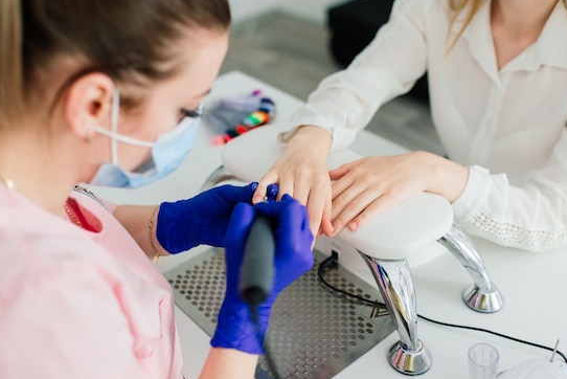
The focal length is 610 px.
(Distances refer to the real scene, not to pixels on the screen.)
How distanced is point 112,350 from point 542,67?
0.94 meters

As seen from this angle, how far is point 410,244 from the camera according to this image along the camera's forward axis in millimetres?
744

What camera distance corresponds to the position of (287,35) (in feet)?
13.1

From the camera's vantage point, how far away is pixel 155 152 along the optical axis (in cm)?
71

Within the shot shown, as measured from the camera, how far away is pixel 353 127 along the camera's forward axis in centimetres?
122

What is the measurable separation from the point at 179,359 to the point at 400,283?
0.98 ft

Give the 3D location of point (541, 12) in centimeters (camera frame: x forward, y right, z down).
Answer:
(115, 48, -33)

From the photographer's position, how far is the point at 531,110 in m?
1.18

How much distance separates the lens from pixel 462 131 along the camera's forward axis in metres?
1.30

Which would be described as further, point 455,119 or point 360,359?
point 455,119

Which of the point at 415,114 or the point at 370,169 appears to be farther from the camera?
the point at 415,114

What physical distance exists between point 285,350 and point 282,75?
2736 mm

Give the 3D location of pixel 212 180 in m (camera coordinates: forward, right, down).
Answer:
(1.09, -0.13, -0.02)

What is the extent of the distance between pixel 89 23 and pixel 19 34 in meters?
0.06

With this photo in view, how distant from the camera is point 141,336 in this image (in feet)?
2.03

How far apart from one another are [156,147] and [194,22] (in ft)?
0.54

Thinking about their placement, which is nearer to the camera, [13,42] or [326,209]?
[13,42]

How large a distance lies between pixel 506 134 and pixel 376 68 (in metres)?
0.29

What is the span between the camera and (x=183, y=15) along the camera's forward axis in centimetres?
59

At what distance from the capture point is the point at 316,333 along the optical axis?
89 centimetres

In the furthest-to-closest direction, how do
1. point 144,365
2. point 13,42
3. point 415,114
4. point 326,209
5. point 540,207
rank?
point 415,114
point 540,207
point 326,209
point 144,365
point 13,42

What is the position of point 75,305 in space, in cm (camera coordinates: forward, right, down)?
(53, -18, 10)

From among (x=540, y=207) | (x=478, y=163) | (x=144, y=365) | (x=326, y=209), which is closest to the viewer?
(x=144, y=365)
